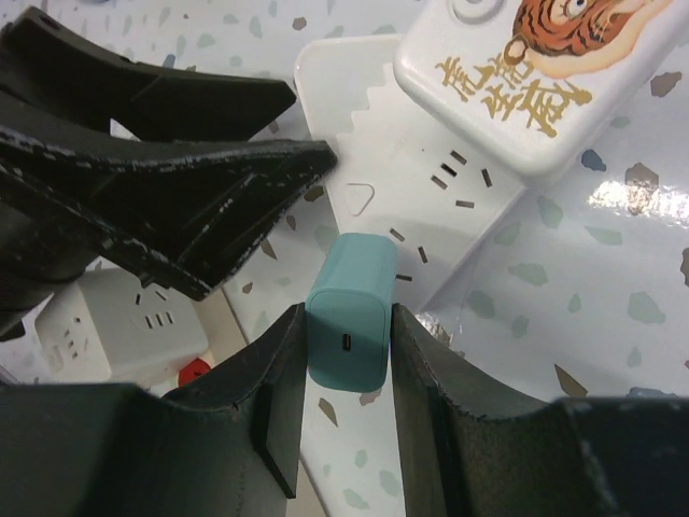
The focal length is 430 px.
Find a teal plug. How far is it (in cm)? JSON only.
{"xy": [350, 298], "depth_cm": 12.9}
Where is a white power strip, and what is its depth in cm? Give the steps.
Location: (407, 182)
Edge pixels: (302, 56), (469, 253)
Size in pixels = √((469 - 302)² + (253 - 56)²) = 258 px
True size ≈ 11.6 cm
Depth = focal length · true size / size in pixels = 430 · 11.6 / 258 = 19.3 cm
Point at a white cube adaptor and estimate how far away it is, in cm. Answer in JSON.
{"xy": [106, 329], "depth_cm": 20.6}
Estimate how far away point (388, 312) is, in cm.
13.0
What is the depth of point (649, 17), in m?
0.093
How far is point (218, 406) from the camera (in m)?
0.063
